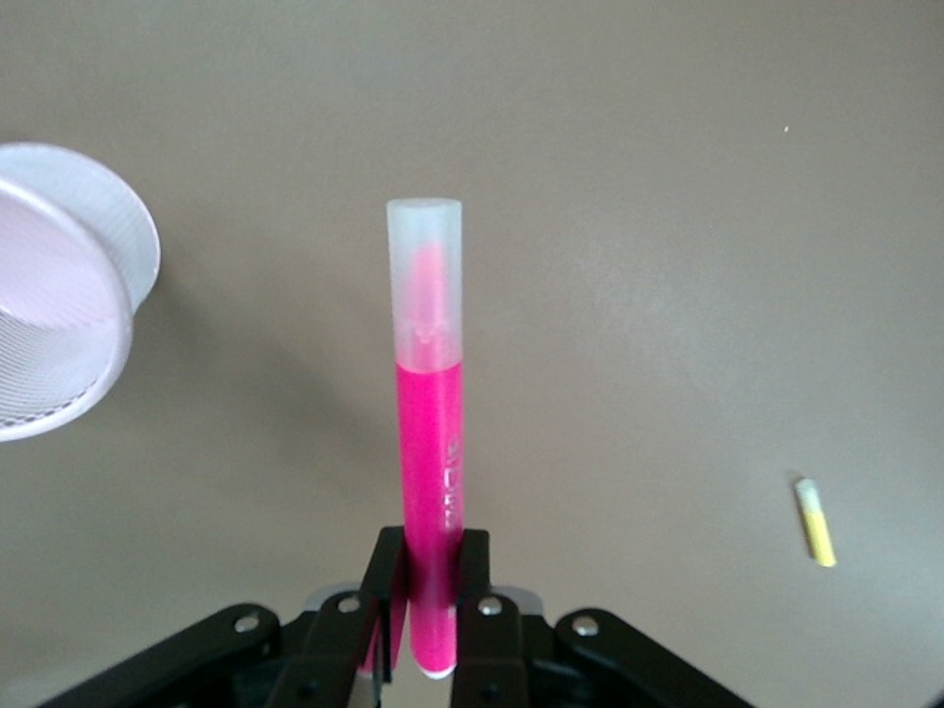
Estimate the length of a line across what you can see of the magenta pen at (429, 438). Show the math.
Actual size ~ 1.5 cm
Edge pixels: (400, 438), (462, 438)
Size in pixels = 462 - 400 = 62 px
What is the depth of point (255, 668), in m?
0.105
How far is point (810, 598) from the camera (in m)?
0.611
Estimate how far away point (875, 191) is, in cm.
40.9
